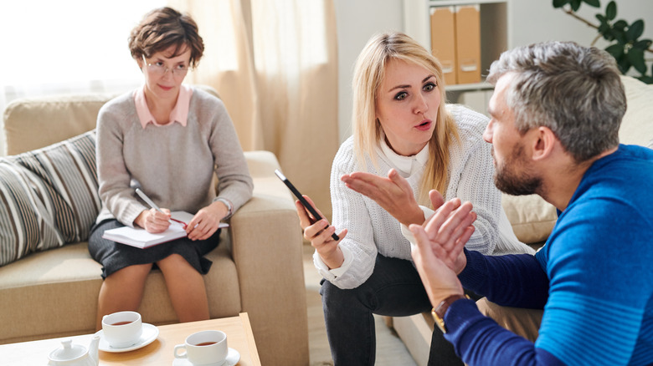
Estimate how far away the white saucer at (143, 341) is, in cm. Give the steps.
Edge pixels: (98, 344), (159, 333)
Actual size: about 13.9 cm
Apparent size = sqrt((159 - 98)^2 + (344 - 333)^2) = 62 px
Focal length: about 630 px
Distance = focal length * actual size / apparent size = 630 * 13.9 / 62 = 141.2 cm
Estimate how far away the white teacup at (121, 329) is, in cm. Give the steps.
Edge pixels: (101, 329), (142, 329)
Actual size: about 8.9 cm
Apparent size = 142 - 101 = 41 px
Distance = focal length * actual size / apparent size = 630 * 8.9 / 41 = 136.8 cm
